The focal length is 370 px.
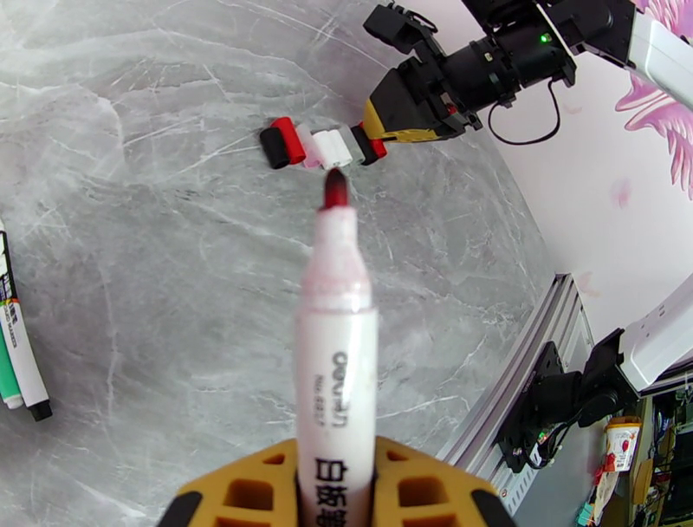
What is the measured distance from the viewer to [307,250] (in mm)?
267

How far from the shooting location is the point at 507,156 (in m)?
0.56

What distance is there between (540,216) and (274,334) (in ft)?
1.80

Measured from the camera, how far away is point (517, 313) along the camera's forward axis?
42.2 centimetres

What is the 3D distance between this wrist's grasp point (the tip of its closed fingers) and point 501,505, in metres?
0.05

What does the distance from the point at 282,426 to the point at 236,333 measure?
67mm

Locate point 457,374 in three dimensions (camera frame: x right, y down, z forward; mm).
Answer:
(112, 95, 323)

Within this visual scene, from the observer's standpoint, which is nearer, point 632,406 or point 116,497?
point 116,497

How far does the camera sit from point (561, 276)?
58.5cm

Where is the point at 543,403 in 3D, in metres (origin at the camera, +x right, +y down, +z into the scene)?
(0.243, 0.154, 0.361)

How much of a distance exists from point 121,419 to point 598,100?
715 mm

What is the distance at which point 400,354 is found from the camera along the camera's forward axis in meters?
0.29

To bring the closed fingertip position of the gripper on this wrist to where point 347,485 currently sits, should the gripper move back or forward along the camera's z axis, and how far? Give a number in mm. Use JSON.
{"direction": "back", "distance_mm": 29}

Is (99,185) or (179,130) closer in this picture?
(99,185)

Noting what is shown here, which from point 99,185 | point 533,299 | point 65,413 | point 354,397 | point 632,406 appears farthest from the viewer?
point 533,299

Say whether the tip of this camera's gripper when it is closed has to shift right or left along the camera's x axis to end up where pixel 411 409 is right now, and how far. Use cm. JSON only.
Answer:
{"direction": "right", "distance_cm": 5.7}

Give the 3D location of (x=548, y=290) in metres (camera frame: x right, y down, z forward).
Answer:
(0.334, 0.027, 0.509)

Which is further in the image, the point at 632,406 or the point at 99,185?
the point at 632,406

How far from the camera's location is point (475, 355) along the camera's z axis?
34.6 cm

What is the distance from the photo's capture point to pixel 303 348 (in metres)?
0.06

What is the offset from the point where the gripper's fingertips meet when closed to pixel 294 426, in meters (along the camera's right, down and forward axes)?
(-0.032, 0.051, 0.131)

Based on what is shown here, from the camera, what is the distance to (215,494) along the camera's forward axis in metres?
0.06

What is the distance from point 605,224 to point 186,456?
68.3 cm

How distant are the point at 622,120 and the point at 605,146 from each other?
63 mm

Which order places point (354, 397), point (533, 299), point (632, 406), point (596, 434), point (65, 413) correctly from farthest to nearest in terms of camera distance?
point (596, 434), point (533, 299), point (632, 406), point (65, 413), point (354, 397)

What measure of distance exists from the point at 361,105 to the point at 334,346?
353 mm

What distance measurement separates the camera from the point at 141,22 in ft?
0.75
